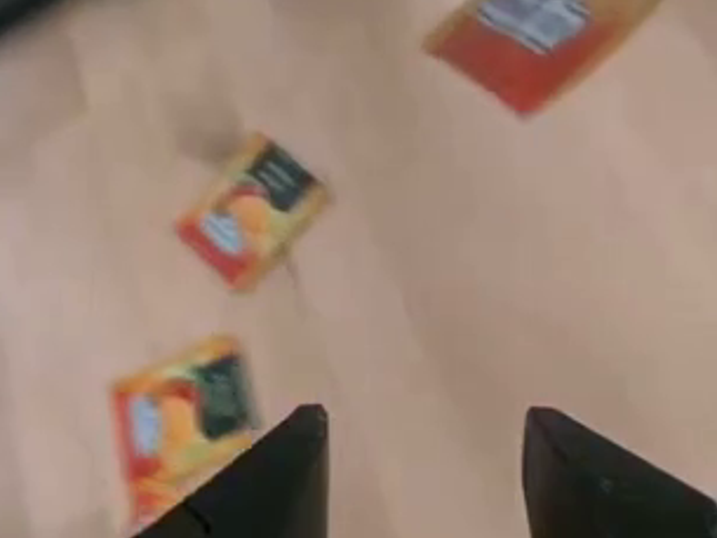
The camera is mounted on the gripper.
**How far apart are the surface at (302, 36) and the surface at (59, 384) in real space, point to point in m?**
around 0.253 metres

**Give the depth of the surface at (59, 384) relative to the camera. (Unit: m)**
around 0.435 metres

**Is the surface at (516, 452) less than 0.2 metres out from the lens? Return a boolean.**
false

